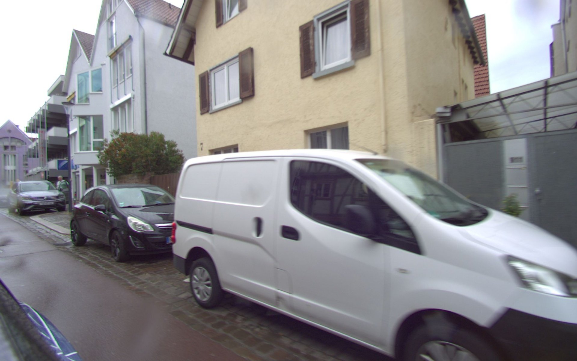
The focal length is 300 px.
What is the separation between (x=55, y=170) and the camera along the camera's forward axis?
3314cm

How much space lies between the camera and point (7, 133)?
5589cm

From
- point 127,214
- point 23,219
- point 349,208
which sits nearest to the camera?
point 349,208

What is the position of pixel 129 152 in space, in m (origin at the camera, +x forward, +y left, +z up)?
(15.17, 7.82, 1.35)

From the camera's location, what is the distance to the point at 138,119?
1857 centimetres

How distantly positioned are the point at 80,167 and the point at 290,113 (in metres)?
26.1

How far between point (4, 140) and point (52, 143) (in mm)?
34793

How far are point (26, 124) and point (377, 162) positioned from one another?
5308 centimetres

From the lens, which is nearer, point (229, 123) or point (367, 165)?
point (367, 165)

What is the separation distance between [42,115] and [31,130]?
356 inches

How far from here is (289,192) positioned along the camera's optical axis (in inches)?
108

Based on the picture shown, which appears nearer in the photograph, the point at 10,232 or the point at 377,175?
the point at 377,175

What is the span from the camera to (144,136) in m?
15.5

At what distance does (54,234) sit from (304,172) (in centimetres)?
954

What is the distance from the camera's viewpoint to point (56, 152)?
3822 centimetres

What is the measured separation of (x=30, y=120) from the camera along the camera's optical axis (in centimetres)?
4286

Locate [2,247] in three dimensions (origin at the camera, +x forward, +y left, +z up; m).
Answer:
(7.03, 6.59, -1.54)

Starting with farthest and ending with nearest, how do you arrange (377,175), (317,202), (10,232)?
1. (10,232)
2. (317,202)
3. (377,175)

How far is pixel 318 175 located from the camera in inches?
102

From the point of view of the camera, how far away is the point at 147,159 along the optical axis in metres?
15.1

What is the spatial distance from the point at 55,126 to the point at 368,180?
165ft

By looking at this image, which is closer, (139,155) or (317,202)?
(317,202)

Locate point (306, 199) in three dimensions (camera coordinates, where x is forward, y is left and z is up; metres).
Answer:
(2.93, -0.22, -0.19)
